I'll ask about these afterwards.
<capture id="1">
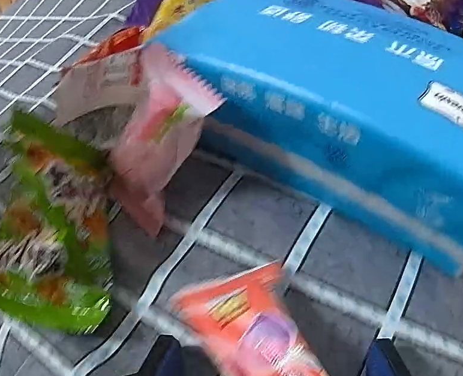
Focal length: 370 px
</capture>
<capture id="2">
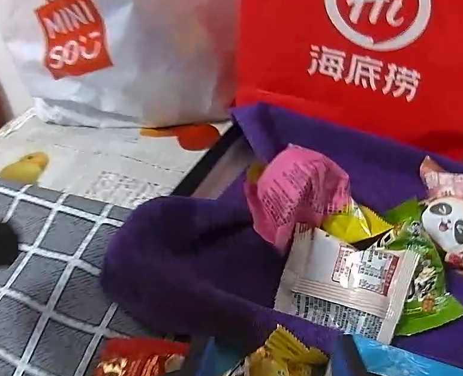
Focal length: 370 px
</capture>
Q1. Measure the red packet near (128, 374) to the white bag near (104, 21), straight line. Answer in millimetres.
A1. 285 mm.

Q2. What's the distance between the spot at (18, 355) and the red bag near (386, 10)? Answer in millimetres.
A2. 355 mm.

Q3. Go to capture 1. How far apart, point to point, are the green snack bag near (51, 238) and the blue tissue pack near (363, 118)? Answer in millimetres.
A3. 112 mm.

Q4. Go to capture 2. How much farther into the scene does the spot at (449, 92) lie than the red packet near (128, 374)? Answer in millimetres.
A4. 109 mm.

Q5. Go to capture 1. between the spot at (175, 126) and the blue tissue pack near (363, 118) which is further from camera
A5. The spot at (175, 126).

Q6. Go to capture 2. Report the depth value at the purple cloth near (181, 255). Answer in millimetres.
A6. 233 mm.

